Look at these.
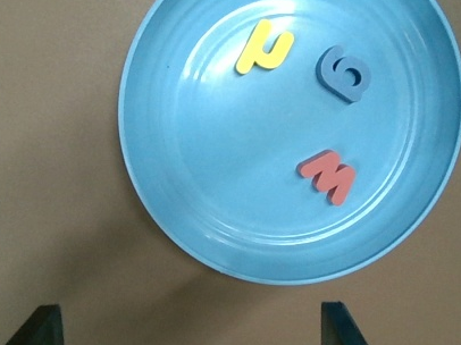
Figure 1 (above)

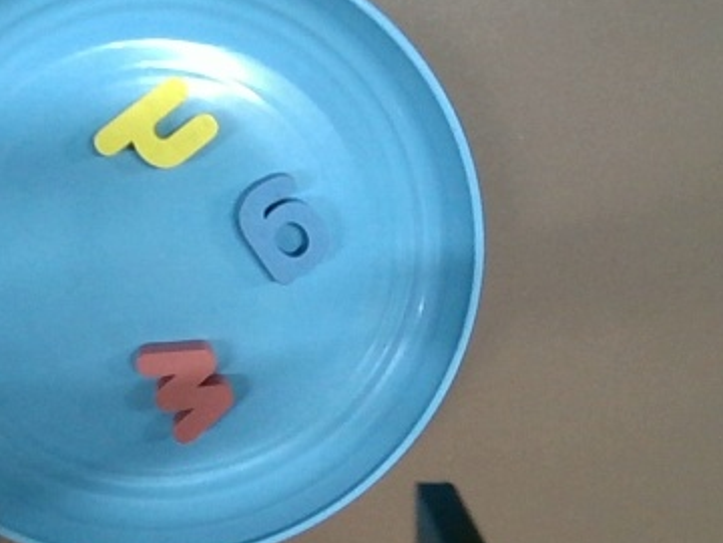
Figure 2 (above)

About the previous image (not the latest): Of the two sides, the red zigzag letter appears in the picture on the right.
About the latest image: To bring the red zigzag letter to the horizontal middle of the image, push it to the right.
